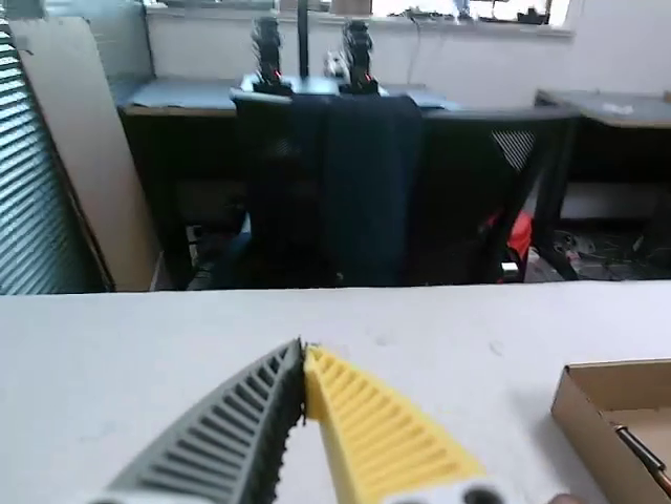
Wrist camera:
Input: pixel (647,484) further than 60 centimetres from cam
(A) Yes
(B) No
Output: B
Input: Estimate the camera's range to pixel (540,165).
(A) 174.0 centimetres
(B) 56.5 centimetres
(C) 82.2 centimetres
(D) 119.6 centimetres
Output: C
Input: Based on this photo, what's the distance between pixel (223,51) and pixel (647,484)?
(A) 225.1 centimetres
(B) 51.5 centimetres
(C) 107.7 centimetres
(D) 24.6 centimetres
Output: A
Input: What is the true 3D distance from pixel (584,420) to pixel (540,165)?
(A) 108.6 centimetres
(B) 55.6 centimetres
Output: B
